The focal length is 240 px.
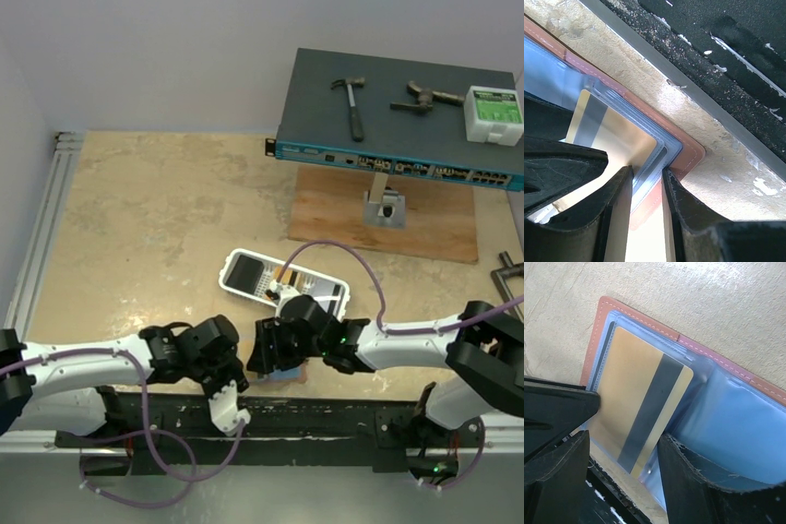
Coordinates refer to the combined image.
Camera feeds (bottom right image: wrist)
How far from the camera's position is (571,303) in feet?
0.558

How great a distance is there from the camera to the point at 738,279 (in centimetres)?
11.7

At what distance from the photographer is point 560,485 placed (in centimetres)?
7.8

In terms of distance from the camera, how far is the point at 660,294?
137 mm

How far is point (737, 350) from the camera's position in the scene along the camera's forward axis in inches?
4.88

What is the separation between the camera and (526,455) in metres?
0.131

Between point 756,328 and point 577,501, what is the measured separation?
11.7cm

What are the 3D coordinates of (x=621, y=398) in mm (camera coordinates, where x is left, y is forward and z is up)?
(23, 156, -3)

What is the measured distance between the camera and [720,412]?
0.133 m

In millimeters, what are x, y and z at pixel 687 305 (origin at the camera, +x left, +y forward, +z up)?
(-17, 131, 47)

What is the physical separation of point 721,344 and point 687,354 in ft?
0.061

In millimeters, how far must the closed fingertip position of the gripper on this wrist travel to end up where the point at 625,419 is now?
15

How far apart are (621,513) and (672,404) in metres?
0.111

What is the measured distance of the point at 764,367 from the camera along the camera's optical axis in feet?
0.394

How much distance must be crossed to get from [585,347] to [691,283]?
0.288ft

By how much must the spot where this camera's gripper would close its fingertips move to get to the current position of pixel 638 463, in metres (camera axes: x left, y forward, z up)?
(-0.010, 0.015, -0.020)

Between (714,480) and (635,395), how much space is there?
85 millimetres

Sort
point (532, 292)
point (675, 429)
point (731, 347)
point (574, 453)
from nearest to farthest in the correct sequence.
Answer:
point (574, 453) < point (731, 347) < point (675, 429) < point (532, 292)

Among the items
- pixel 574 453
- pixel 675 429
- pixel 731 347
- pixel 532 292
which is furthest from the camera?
pixel 532 292

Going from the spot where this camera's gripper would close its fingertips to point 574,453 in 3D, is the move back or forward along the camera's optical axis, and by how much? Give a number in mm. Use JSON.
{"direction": "back", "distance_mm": 47}

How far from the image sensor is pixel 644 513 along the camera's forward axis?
17.8 cm

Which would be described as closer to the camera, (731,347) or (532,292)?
(731,347)

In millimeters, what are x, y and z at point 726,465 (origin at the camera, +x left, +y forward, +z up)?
(-39, 136, -40)

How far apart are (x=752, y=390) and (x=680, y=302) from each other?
0.196 feet

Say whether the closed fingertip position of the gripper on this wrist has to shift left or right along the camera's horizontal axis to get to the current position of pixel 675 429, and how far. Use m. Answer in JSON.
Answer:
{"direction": "right", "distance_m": 0.033}

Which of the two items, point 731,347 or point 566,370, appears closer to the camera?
point 731,347
